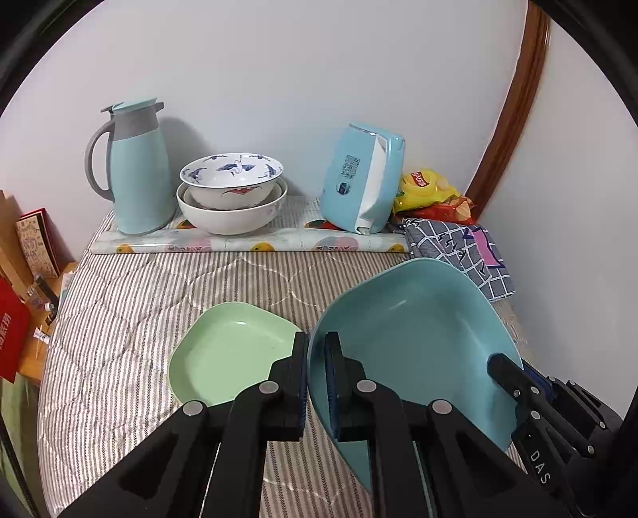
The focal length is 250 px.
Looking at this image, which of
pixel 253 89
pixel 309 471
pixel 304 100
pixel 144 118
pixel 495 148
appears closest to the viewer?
pixel 309 471

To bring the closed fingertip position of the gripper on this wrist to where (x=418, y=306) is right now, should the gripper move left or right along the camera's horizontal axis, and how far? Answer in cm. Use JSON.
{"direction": "right", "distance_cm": 7.0}

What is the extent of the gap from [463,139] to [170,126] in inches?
28.03

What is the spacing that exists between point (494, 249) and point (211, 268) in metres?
0.605

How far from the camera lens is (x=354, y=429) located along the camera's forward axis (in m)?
0.064

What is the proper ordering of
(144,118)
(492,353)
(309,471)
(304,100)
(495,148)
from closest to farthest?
(492,353)
(309,471)
(144,118)
(304,100)
(495,148)

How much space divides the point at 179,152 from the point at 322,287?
40.2cm

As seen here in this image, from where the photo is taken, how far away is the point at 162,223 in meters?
0.387

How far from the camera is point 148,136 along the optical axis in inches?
10.74

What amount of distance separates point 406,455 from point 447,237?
0.473 metres

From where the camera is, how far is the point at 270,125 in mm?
418

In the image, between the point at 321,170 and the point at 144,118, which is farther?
the point at 321,170

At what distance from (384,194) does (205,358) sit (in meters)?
0.336

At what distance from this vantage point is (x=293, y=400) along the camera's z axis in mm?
73

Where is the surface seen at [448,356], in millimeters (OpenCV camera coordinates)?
(92, 54, 144)

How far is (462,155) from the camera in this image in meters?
0.538

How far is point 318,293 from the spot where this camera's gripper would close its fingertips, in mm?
235

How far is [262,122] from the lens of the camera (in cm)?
41.0

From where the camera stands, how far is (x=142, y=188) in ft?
1.034

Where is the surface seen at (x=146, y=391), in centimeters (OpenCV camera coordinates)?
(-19.9, 13.4, 21.5)

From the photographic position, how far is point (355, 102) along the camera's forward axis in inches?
16.09

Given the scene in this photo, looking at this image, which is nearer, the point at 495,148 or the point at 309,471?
the point at 309,471

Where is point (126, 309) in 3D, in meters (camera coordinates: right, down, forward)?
(-0.272, 0.046, 0.275)

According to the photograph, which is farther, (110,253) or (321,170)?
(321,170)

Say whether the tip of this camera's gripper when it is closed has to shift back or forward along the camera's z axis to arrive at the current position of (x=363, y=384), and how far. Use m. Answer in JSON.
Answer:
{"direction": "back", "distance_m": 0.053}

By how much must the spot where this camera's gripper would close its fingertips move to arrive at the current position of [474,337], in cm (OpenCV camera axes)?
(11.7, 0.9, 1.7)

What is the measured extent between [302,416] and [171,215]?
46.8cm
